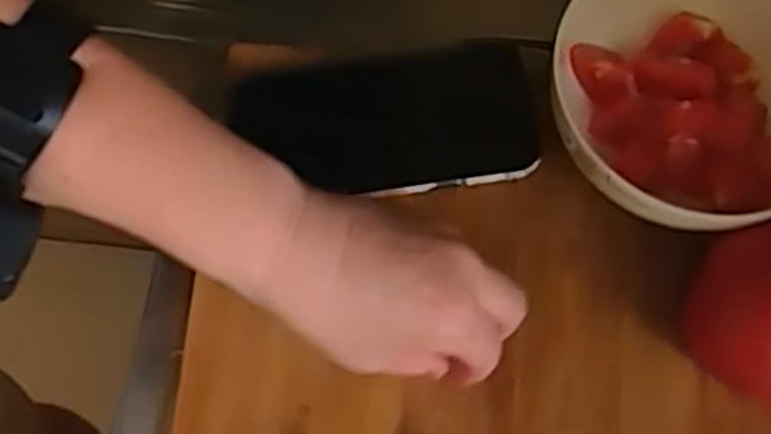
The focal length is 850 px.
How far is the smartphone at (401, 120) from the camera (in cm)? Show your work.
Opposite edges: (227, 126), (531, 84)
True size parallel to the image plane ≈ 16.5 cm
Size in the image = √((531 - 227)² + (126 - 84)²) = 307 px
Distance = focal length × true size / size in the image = 850 × 16.5 / 307 = 45.7 cm
